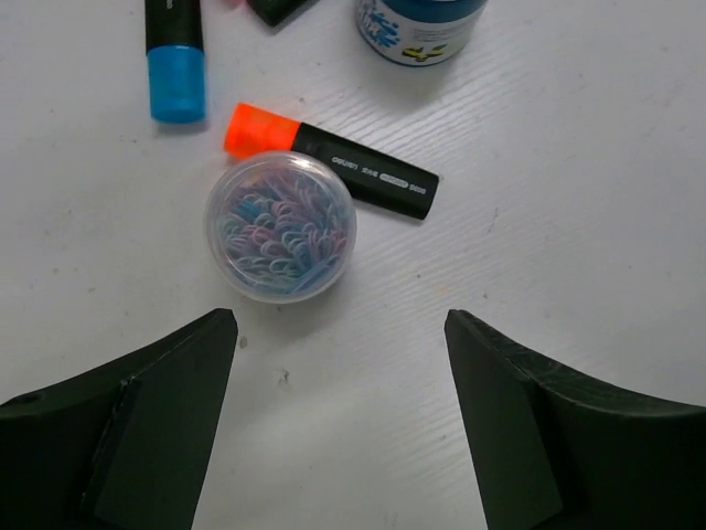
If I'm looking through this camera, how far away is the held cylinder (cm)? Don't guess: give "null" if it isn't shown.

null

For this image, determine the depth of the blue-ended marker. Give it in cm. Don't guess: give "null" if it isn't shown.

20.3

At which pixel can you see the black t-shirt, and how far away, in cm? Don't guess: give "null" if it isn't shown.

null

